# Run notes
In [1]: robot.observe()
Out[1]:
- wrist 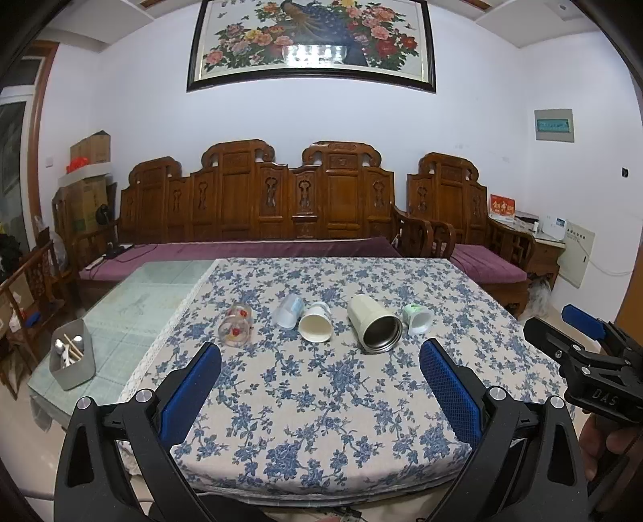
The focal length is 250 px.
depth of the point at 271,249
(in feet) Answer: 4.6
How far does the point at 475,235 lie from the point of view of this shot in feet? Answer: 5.3
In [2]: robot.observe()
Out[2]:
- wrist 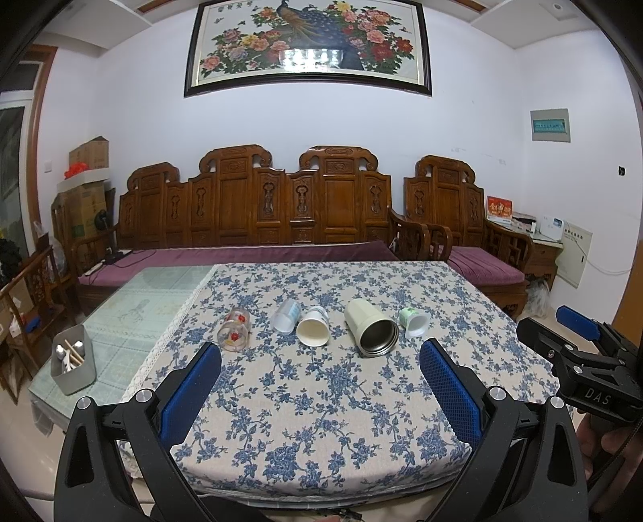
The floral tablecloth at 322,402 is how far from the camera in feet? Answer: 1.3
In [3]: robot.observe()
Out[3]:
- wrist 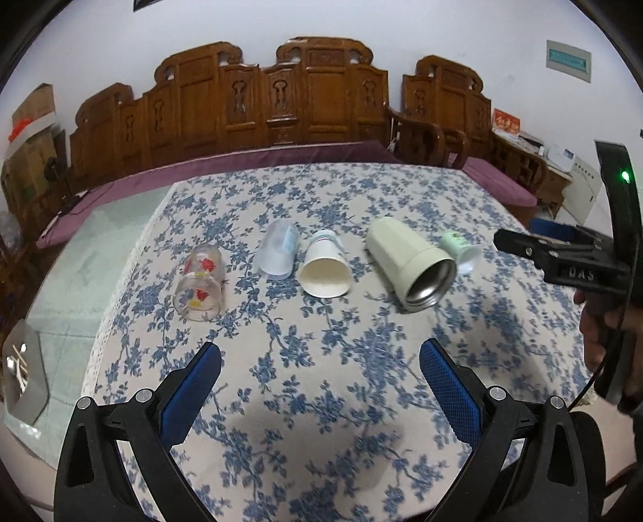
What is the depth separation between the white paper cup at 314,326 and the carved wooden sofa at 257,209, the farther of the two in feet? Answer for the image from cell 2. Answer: 3.4
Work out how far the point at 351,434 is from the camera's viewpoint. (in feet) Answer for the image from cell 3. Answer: 0.7
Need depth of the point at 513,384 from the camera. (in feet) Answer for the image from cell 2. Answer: 1.2
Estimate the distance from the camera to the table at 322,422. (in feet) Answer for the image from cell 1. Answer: 1.1
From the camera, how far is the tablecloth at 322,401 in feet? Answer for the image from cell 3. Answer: 0.8
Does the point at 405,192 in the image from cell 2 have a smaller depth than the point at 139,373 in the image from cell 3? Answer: No.
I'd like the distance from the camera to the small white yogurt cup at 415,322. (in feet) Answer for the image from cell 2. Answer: 1.8
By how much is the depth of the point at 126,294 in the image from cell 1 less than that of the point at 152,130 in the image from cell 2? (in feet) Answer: 2.2
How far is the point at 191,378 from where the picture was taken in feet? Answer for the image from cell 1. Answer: 0.3
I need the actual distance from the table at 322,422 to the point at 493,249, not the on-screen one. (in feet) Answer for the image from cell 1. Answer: 5.8
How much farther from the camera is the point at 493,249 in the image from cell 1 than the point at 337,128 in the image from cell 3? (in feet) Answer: 1.0
